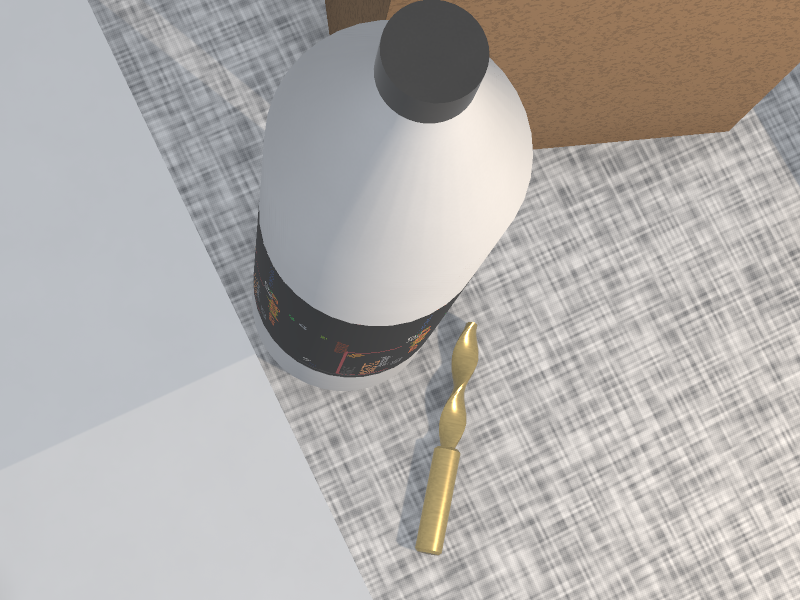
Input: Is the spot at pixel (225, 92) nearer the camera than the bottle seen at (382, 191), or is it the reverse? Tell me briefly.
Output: That's the bottle seen at (382, 191).
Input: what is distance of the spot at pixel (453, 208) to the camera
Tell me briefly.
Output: Maybe 42.4 centimetres.
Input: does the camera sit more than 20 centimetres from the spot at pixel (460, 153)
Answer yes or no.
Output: yes
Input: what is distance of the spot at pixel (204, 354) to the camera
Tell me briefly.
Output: 142.5 centimetres, roughly.
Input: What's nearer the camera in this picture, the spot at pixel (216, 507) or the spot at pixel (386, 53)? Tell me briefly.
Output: The spot at pixel (386, 53) is nearer the lens.
